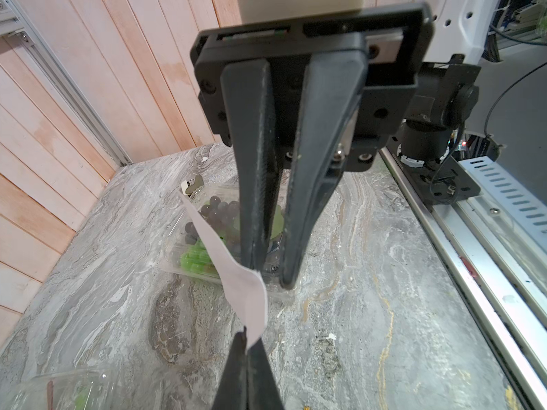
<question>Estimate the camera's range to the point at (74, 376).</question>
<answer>29.0 cm.</answer>
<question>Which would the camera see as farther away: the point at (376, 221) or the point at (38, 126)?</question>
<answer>The point at (38, 126).</answer>
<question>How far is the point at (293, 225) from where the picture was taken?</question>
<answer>8.0 cm.</answer>
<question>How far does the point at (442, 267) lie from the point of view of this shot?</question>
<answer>29.8 cm.</answer>
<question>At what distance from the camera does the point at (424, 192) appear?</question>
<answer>36.2 cm.</answer>
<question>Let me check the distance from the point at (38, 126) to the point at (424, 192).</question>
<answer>81.6 cm.</answer>
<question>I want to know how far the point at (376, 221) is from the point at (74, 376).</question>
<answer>48.2 cm.</answer>
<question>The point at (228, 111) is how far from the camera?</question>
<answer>8.9 cm.</answer>
